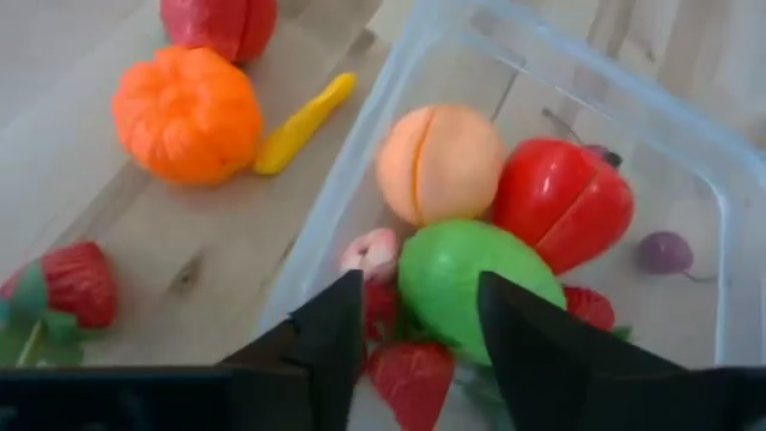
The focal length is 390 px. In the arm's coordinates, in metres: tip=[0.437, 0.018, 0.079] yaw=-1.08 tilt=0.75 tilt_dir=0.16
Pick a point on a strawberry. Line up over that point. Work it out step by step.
Strawberry: at (411, 369)
Where the gripper would land: (383, 305)
Error right in the picture ≈ 0.007 m
Error up in the picture ≈ -0.022 m
Picture right, in the arm's axes = (cos(yaw), sin(yaw)) = (cos(-1.08), sin(-1.08)) = (0.471, -0.882)
Picture up, in the arm's axes = (-sin(yaw), cos(yaw)) = (0.882, 0.471)
Move = error right × picture right + error up × picture up = 0.007 × (0.471, -0.882) + (-0.022) × (0.882, 0.471) = (-0.016, -0.017) m
Goal = tip + move = (0.437, 0.018) + (-0.016, -0.017) = (0.421, 0.001) m
Length of the move = √((-0.016)² + (-0.017)²) = 0.023 m
Lined up to begin with (within 0.02 m)? 0.023 ≥ 0.02, so no
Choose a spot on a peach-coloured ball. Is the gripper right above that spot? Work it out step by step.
Peach-coloured ball: at (443, 149)
Where the gripper would land: (383, 305)
Error right in the picture ≈ 0.016 m
Error up in the picture ≈ 0.055 m
Picture right, in the arm's axes = (cos(yaw), sin(yaw)) = (cos(-1.08), sin(-1.08)) = (0.471, -0.882)
Picture up, in the arm's axes = (-sin(yaw), cos(yaw)) = (0.882, 0.471)
Move = error right × picture right + error up × picture up = 0.016 × (0.471, -0.882) + 0.055 × (0.882, 0.471) = (0.056, 0.012) m
Goal = tip + move = (0.437, 0.018) + (0.056, 0.012) = (0.493, 0.030) m
Length of the move = √(0.056² + 0.012²) = 0.057 m
Lined up (within 0.02 m)? 0.057 ≥ 0.02, so no
